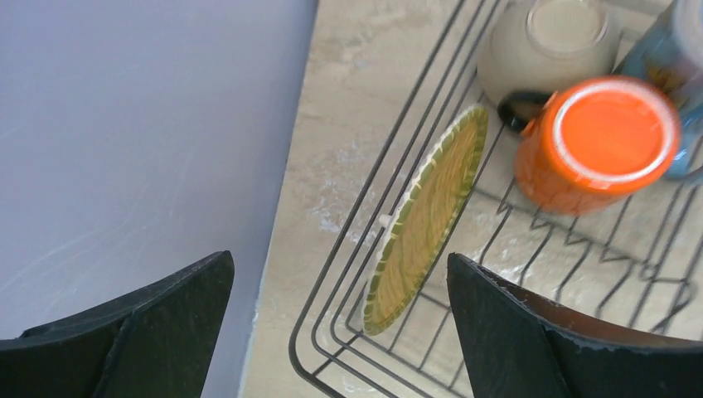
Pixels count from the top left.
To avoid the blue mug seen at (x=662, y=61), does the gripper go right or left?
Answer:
Left
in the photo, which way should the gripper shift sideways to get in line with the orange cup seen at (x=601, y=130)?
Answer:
Right
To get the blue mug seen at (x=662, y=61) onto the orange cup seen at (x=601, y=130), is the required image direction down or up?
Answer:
Down
